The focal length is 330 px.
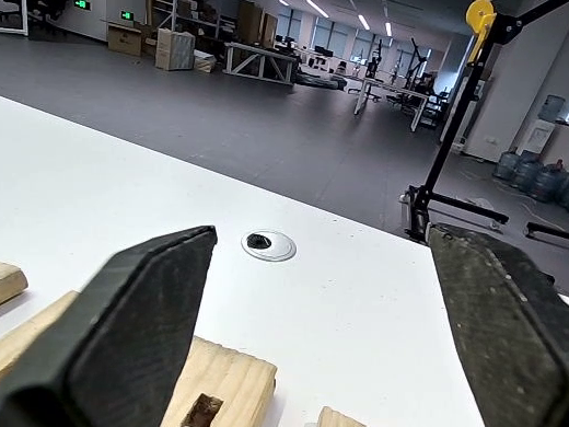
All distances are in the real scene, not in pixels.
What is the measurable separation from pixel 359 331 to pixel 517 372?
0.782 feet

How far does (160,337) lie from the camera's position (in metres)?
0.072

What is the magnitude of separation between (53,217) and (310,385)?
28.9cm

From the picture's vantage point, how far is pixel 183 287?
0.083 meters

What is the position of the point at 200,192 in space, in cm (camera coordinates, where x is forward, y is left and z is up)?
(45.1, 11.1, 2.8)

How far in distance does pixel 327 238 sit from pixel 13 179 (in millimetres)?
356

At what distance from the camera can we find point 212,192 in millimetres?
458

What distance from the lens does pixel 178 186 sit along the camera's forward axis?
1.473 ft

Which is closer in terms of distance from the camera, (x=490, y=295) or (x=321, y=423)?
(x=490, y=295)

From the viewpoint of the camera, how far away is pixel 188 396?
0.176 m

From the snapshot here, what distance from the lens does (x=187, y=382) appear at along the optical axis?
183 millimetres

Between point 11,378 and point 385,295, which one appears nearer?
point 11,378

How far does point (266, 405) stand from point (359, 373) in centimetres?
8.5

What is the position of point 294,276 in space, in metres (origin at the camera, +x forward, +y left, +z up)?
(0.329, -0.011, -0.063)

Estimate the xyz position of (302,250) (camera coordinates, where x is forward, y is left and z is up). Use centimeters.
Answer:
(37.3, -2.1, -4.1)

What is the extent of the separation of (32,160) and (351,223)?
1.345 ft

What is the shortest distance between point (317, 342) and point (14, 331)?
7.55 inches

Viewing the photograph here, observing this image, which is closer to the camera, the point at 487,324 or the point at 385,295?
the point at 487,324

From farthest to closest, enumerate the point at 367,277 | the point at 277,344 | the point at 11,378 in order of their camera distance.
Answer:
the point at 367,277
the point at 277,344
the point at 11,378

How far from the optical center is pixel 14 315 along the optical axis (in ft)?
0.769

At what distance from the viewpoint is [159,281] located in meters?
0.072

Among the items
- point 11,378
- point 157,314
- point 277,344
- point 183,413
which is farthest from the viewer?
point 277,344

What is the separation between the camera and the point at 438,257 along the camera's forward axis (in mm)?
88
